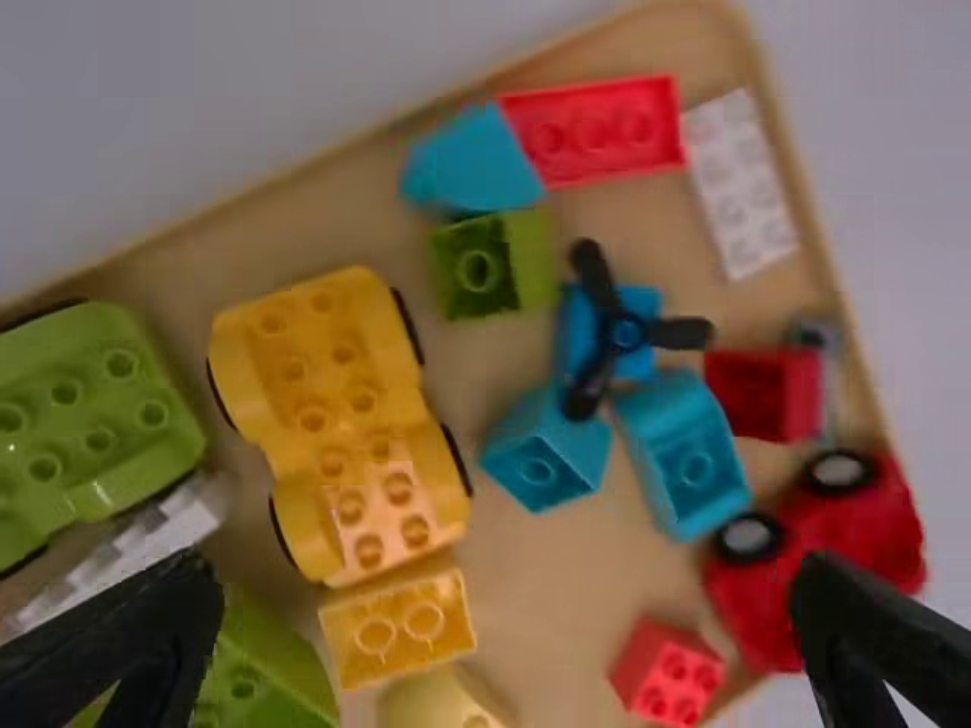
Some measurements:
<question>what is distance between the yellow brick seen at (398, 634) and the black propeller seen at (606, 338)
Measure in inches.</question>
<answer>About 4.8in.</answer>
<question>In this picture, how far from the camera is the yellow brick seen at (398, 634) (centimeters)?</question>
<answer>About 19.9cm.</answer>
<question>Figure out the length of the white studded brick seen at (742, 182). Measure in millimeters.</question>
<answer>About 66mm.</answer>
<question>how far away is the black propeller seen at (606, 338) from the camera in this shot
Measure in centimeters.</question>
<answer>About 20.1cm.</answer>
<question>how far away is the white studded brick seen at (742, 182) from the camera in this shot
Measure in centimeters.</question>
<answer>About 22.4cm.</answer>
